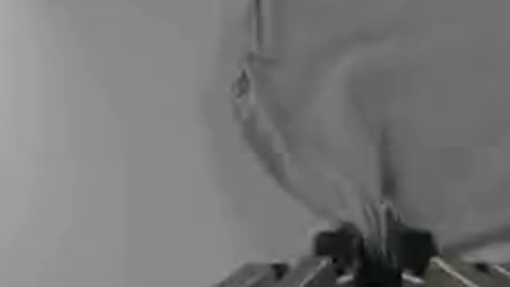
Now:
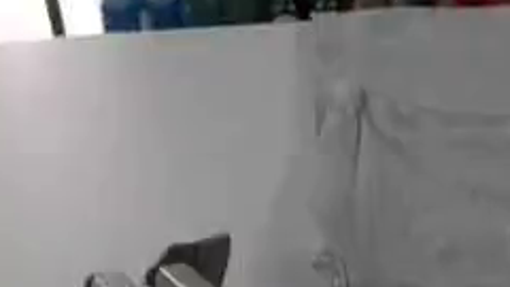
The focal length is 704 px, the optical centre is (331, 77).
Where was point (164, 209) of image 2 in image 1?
[119, 8]
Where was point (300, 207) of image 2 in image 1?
[218, 3]
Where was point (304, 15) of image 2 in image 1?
out of view
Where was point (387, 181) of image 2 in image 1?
out of view
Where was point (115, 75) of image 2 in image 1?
out of view
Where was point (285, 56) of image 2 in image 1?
out of view
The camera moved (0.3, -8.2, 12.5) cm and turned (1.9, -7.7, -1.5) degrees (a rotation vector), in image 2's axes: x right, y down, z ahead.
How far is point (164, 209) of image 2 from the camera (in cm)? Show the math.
Match in image 1: (119, 8)
Lens distortion: small
With the camera's turn undone = (119, 8) rotated by (-1.9, 7.7, 1.5) degrees = (221, 29)
Shift in y = 29 − 209 = -180 px
Pixels from centre = 29 − 77 = -48 px
Depth = (focal length × move down − pixels from centre × move ahead) ÷ shift = (704 × (-8.2) − (-48) × 12.5) ÷ (-180) = (-5772.8 − (-600)) ÷ (-180) = -5172.8 ÷ (-180) = 28.7 cm
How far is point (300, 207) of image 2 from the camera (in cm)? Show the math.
Match in image 1: (218, 3)
Lens distortion: small
With the camera's turn undone = (218, 3) rotated by (-1.9, 7.7, 1.5) degrees = (315, 26)
Shift in y = 26 − 207 = -181 px
Pixels from centre = 26 − 77 = -51 px
Depth = (focal length × move down − pixels from centre × move ahead) ÷ shift = (704 × (-8.2) − (-51) × 12.5) ÷ (-181) = (-5772.8 − (-637.5)) ÷ (-181) = -5135.3 ÷ (-181) = 28.4 cm
